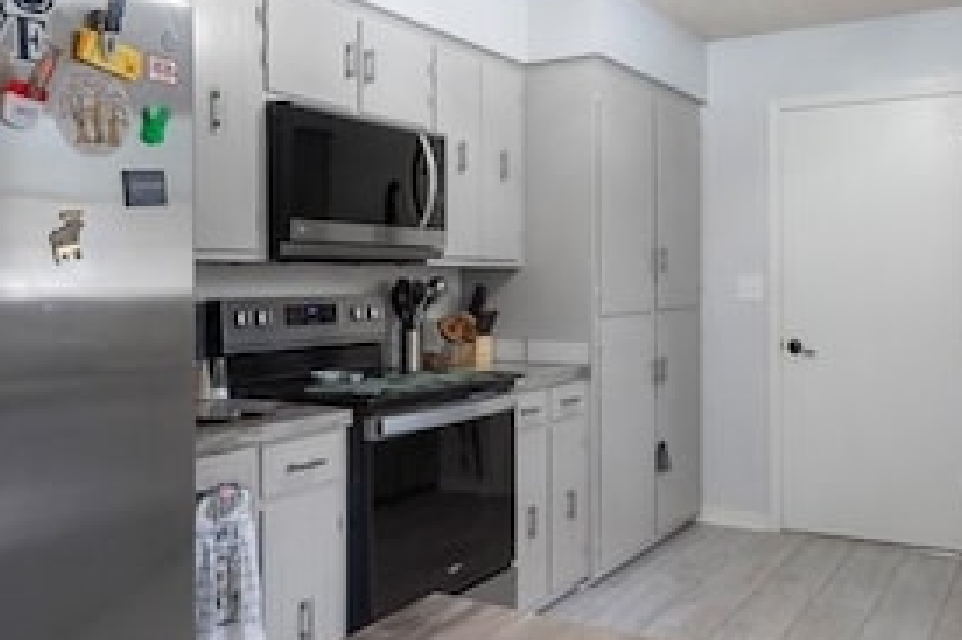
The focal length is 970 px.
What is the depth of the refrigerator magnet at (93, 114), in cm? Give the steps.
Edge pixels: (92, 73), (92, 154)
Actual size ≈ 14.8 cm
Size in pixels = 154 - 73 = 81 px
Depth = focal length * actual size / size in pixels = 970 * 14.8 / 81 = 177.2 cm
